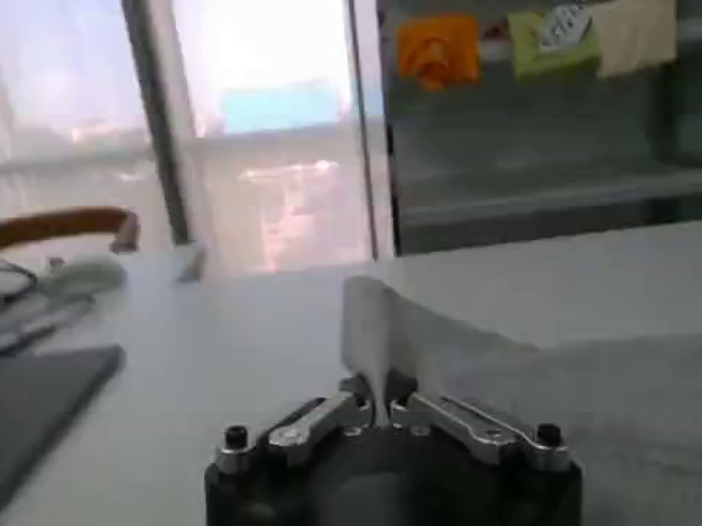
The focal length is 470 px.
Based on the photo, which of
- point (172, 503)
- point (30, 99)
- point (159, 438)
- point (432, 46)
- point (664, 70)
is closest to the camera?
point (172, 503)

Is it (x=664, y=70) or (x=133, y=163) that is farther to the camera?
(x=133, y=163)

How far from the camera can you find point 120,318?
1.702ft

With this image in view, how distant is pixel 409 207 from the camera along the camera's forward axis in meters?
1.183

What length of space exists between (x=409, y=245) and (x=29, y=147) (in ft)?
4.504

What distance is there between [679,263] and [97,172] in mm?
1758

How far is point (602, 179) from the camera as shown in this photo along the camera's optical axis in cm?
126.0

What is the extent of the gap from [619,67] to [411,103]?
1.852ft

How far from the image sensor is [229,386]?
35.8cm

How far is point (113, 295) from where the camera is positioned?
0.597 m

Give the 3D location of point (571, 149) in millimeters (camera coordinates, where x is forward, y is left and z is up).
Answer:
(1514, -705, 364)

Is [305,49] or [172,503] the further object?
[305,49]

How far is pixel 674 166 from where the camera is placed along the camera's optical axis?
134.5 cm

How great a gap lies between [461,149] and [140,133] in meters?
1.103

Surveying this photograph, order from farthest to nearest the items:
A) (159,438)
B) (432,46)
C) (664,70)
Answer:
(664,70)
(432,46)
(159,438)

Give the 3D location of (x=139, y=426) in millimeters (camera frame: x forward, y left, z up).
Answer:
(319, 145, -112)

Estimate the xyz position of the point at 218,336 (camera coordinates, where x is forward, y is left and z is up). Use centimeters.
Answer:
(44.4, 12.6, -7.0)

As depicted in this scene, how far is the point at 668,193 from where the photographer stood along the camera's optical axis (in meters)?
1.166

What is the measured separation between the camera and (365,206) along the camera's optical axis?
172.0 centimetres

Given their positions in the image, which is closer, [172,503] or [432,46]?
[172,503]

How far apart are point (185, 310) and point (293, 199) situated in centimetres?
123.4

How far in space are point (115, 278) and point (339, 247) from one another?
1165 millimetres

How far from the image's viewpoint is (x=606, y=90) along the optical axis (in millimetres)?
1467
